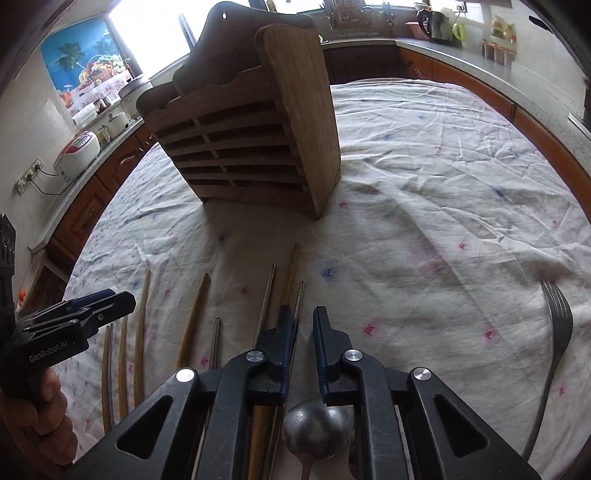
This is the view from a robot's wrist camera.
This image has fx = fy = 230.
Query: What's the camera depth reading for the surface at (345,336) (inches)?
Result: ~3.8 in
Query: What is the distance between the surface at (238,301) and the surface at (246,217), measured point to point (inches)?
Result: ~3.1 in
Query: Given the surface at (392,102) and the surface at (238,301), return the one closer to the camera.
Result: The surface at (238,301)
